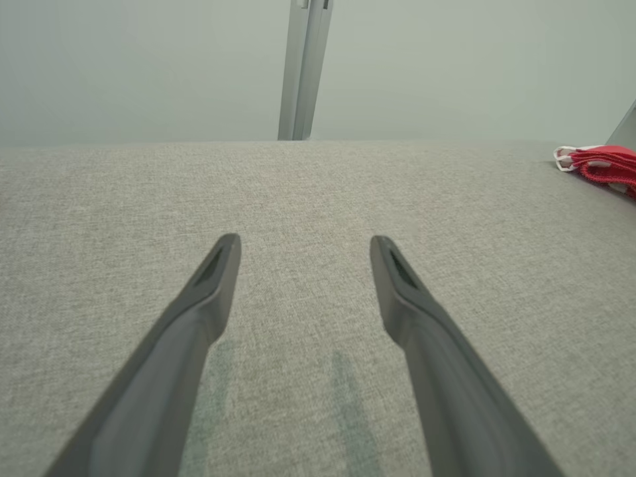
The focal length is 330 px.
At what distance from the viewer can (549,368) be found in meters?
0.15

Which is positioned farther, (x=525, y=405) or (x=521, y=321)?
(x=521, y=321)

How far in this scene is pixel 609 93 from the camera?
0.90 m

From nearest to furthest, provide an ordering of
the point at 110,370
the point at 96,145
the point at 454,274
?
the point at 110,370 < the point at 454,274 < the point at 96,145

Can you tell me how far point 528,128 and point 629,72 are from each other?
0.33 meters

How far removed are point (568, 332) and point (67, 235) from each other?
0.870 ft

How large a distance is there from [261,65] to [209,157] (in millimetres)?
352

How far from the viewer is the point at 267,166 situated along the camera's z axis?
0.26 metres

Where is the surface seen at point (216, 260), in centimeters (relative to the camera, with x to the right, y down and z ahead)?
(-2.9, 0.6, 9.2)

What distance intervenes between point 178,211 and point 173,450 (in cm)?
15.3

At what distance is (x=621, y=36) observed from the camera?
31.22 inches

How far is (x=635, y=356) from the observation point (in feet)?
0.56

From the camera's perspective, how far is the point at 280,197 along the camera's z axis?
222 mm

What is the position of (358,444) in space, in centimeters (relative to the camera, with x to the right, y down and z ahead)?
(1.4, 7.1, 11.3)

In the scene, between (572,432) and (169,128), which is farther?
(169,128)

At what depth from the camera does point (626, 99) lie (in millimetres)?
943

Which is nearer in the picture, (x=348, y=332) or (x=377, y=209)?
(x=348, y=332)

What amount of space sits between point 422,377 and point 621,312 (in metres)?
0.19

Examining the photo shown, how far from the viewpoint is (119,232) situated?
0.17m

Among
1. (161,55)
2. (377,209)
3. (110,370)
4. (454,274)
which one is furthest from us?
(161,55)

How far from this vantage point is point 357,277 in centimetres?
17.2

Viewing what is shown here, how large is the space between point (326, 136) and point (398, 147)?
352 mm

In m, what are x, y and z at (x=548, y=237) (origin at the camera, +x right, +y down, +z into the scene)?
(0.164, -0.001, 0.240)
